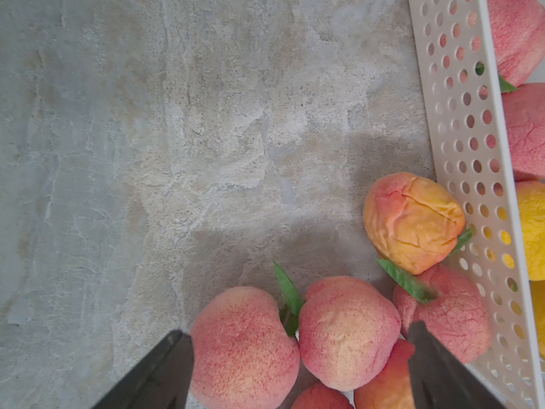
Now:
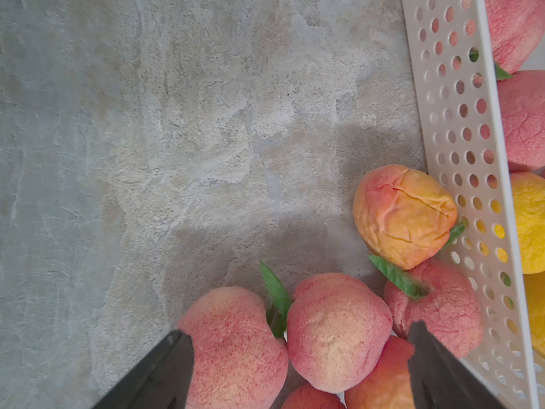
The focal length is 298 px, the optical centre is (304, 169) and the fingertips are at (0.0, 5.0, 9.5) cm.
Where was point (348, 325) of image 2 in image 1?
[358, 324]
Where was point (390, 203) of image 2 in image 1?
[399, 209]
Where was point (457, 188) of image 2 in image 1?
[465, 196]
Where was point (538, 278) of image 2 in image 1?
out of view
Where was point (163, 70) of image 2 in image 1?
[186, 82]
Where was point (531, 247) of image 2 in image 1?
[538, 254]
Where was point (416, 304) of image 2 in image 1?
[424, 308]
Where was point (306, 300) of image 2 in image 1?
[318, 300]
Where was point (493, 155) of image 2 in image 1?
[499, 164]
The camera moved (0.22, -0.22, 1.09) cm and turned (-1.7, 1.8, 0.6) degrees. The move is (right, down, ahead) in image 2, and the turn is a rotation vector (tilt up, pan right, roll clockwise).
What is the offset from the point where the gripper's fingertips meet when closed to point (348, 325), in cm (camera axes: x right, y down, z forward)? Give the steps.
Match in image 1: (358, 324)
Lens distortion: small, but non-square pixels can throw off triangulation
Depth ≈ 17.1 cm
Right of the camera ≈ 2.5 cm
Down from the camera ≈ 8.4 cm
Offset = (right, down, depth) − fingertips = (2.5, 8.4, 17.1) − (0.0, 5.0, 9.5) = (2.5, 3.4, 7.6) cm
Between the fingers? no
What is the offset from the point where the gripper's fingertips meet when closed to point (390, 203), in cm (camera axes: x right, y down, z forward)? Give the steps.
Match in image 1: (399, 209)
Lens distortion: small
Without the rotation = (399, 209) rotated by (1.7, -1.8, -0.6) degrees = (389, 199)
Parallax in y = 199 − 203 = -4 px, too small to triangulate
Depth ≈ 19.2 cm
Right of the camera ≈ 5.6 cm
Down from the camera ≈ 2.0 cm
Offset = (right, down, depth) − fingertips = (5.6, 2.0, 19.2) − (0.0, 5.0, 9.5) = (5.6, -3.0, 9.7) cm
Between the fingers? no
